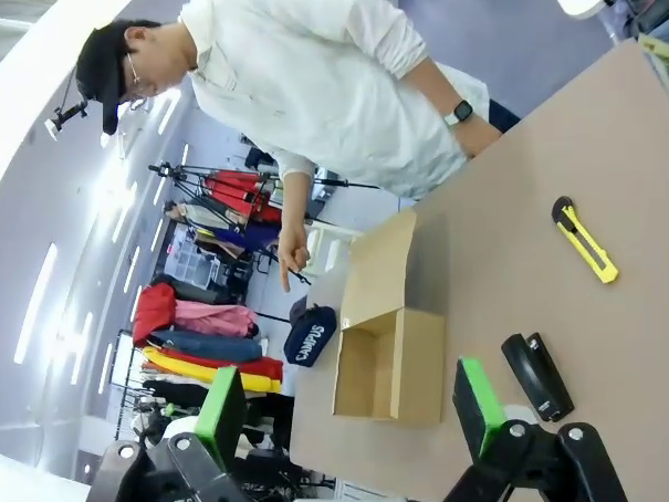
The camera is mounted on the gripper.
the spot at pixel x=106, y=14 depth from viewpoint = 8 feet
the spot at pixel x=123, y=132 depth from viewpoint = 14 feet
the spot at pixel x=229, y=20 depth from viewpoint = 2 feet
